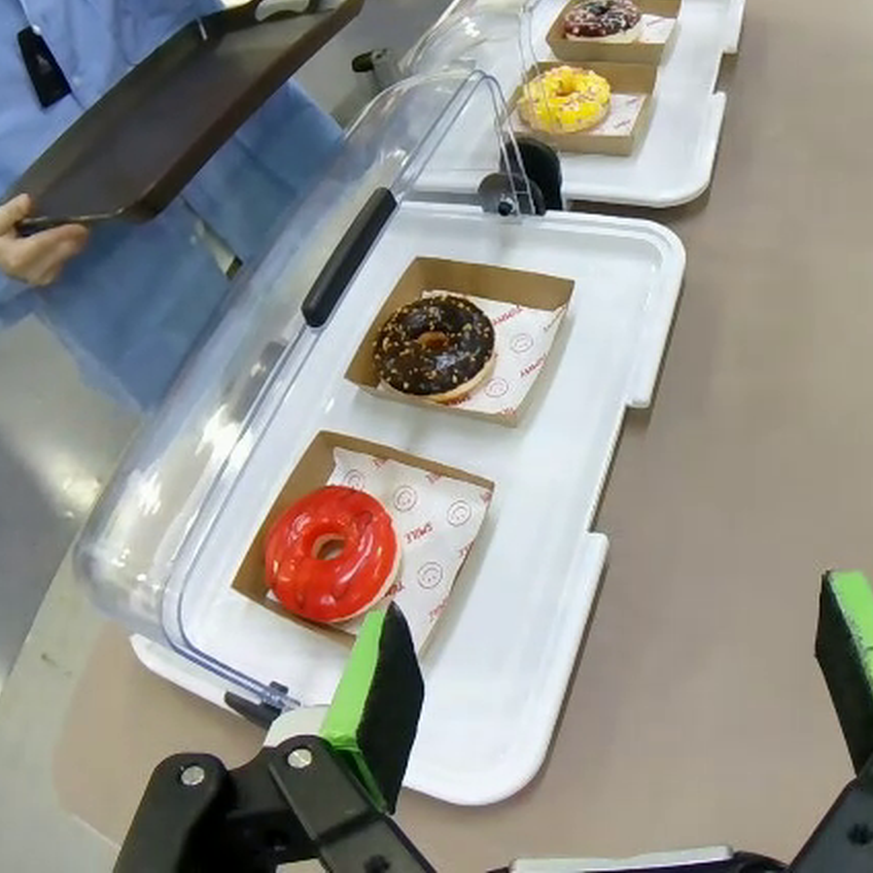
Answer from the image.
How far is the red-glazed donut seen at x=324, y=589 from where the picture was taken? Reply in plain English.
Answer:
From the viewpoint of this photo, the red-glazed donut seen at x=324, y=589 is 43.8 cm away.
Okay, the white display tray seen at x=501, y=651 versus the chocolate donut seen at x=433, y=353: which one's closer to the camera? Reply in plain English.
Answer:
Of the white display tray seen at x=501, y=651 and the chocolate donut seen at x=433, y=353, the lower depth value goes to the white display tray.
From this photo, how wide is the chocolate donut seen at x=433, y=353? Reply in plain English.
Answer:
A gripper closing on the chocolate donut seen at x=433, y=353 needs an opening of about 8.9 cm.
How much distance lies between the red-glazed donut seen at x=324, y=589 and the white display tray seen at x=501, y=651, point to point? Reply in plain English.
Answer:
distance from the red-glazed donut seen at x=324, y=589 to the white display tray seen at x=501, y=651 is roughly 11.6 cm
